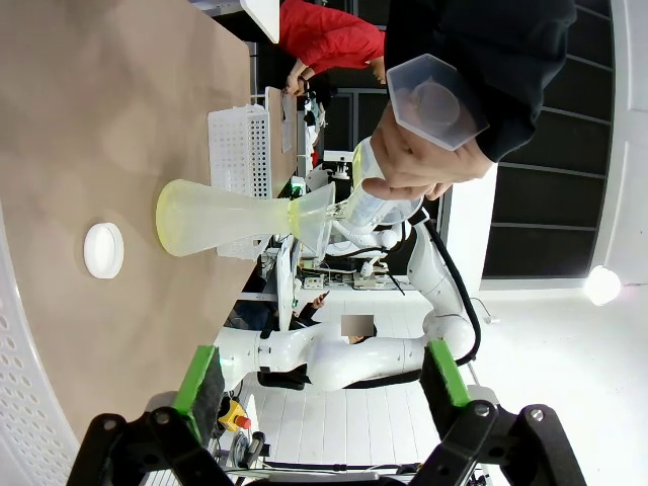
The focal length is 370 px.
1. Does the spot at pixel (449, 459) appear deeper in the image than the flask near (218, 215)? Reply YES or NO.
NO
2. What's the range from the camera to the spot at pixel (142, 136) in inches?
14.9 inches
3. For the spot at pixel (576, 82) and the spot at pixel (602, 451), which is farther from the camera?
The spot at pixel (576, 82)
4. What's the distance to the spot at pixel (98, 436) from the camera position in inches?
3.0 inches
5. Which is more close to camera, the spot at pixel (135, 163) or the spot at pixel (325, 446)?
The spot at pixel (135, 163)
